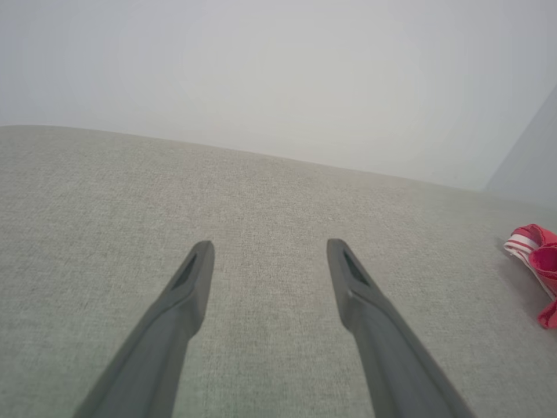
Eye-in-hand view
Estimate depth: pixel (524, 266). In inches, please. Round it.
Roughly 12 inches
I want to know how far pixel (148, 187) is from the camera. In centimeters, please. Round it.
Roughly 29 centimeters
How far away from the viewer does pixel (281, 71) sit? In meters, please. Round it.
Roughly 0.54 meters
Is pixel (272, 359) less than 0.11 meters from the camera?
No
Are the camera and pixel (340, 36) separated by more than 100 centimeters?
No
